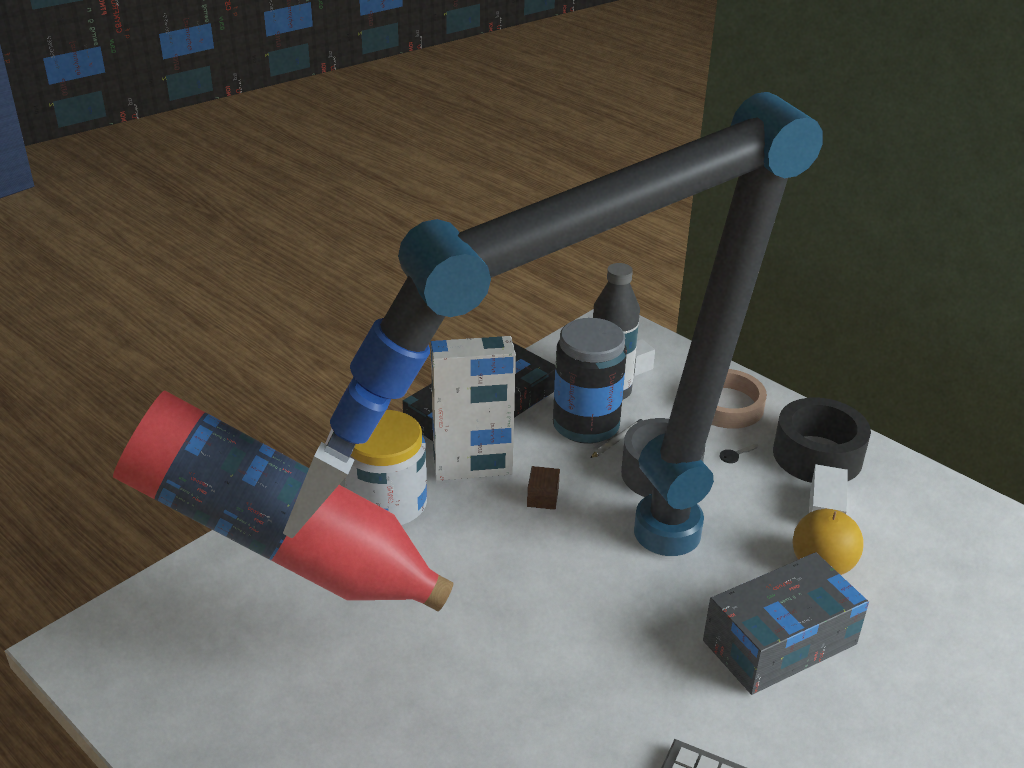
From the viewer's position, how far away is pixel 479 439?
1.33m

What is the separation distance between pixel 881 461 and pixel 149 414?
85.4 cm

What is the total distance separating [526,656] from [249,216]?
2.52 metres

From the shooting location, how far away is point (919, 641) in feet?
3.85

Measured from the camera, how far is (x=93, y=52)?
3764 mm

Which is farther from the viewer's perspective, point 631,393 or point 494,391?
point 631,393

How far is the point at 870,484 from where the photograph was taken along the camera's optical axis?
136.7 cm

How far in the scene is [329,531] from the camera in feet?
3.35

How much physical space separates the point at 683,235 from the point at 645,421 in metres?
2.09

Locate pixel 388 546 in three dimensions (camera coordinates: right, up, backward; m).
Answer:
(-0.109, -0.144, -1.036)

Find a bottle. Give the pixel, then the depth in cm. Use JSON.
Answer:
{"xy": [263, 503], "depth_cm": 101.0}

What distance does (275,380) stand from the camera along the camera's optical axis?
9.085 feet

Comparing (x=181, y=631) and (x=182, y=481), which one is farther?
(x=181, y=631)

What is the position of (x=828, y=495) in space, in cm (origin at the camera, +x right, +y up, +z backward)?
(35.0, -12.3, -129.7)

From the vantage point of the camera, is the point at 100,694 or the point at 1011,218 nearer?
the point at 100,694

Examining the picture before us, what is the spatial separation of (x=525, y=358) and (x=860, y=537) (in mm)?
484

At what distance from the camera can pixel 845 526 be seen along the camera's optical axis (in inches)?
47.76

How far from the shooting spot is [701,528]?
49.70 inches

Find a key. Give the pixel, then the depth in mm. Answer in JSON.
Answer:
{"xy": [734, 455], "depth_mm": 1401}
